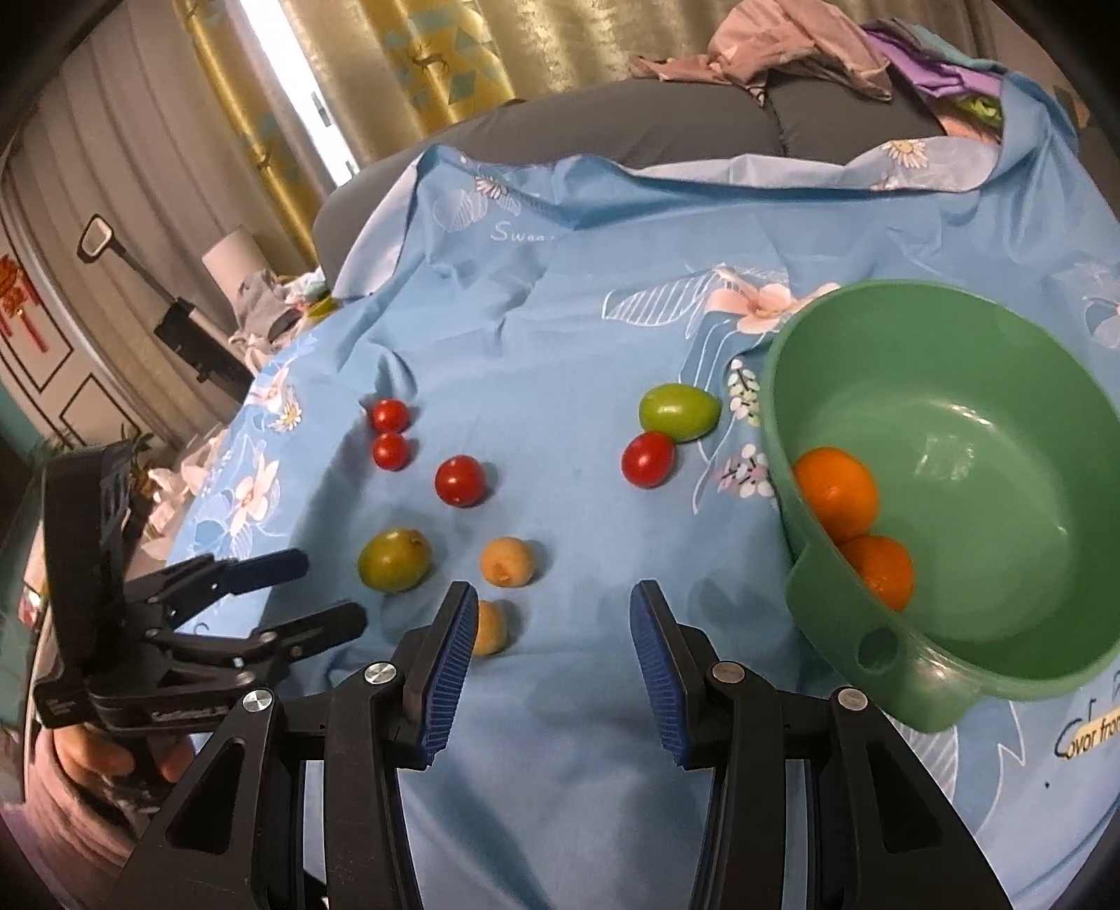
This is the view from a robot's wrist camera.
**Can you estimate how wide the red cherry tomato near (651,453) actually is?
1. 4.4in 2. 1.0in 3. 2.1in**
2

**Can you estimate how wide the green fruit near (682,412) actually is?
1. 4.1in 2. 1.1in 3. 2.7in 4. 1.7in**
4

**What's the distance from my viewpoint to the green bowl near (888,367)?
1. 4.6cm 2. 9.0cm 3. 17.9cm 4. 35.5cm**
3

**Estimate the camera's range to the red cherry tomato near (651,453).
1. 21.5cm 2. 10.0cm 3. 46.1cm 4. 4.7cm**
1

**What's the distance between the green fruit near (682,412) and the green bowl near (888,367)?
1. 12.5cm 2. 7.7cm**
1

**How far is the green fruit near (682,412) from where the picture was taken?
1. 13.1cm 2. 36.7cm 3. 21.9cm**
3

